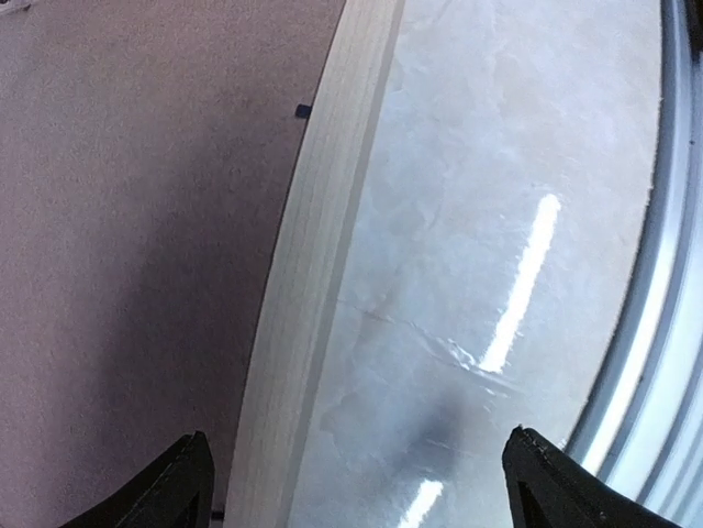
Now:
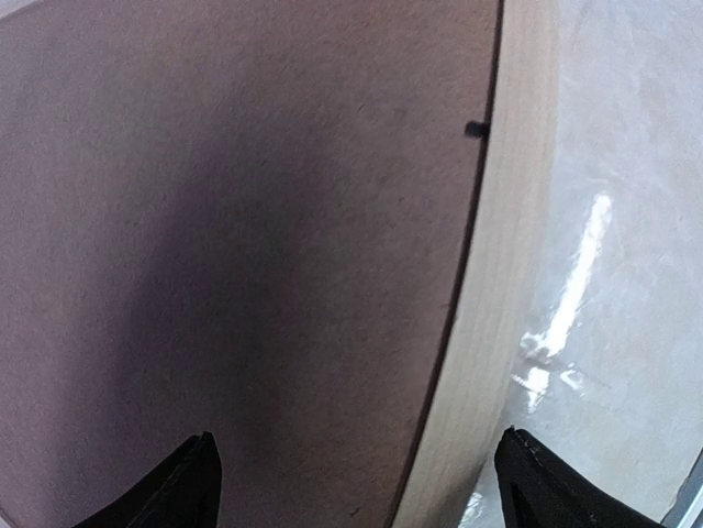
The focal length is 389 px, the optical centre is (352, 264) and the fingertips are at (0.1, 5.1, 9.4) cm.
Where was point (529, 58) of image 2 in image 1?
[358, 49]
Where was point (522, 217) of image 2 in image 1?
[330, 179]
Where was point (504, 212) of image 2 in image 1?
[315, 176]
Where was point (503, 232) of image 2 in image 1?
[313, 192]
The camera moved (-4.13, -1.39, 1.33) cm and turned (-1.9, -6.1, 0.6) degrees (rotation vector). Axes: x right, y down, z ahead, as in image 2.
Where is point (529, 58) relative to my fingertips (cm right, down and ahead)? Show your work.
In image 1: (358, 49)
Lens distortion: too large to triangulate
Estimated depth ≈ 11.1 cm
Right of the camera ≈ 6.1 cm
Down from the camera ≈ -7.1 cm
From the fingertips = (right, down, depth) − fingertips = (6.1, -7.1, 11.1) − (0.1, 5.1, 9.4) = (6.0, -12.2, 1.7) cm
If I closed now, would that point be between the fingertips? no
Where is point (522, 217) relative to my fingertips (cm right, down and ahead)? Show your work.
In image 1: (330, 179)
Lens distortion: too large to triangulate
Estimated depth ≈ 10.9 cm
Right of the camera ≈ 5.1 cm
Down from the camera ≈ -1.4 cm
From the fingertips = (right, down, depth) − fingertips = (5.1, -1.4, 10.9) − (0.1, 5.1, 9.4) = (5.0, -6.5, 1.5) cm
If I closed now, would that point be between the fingertips? no
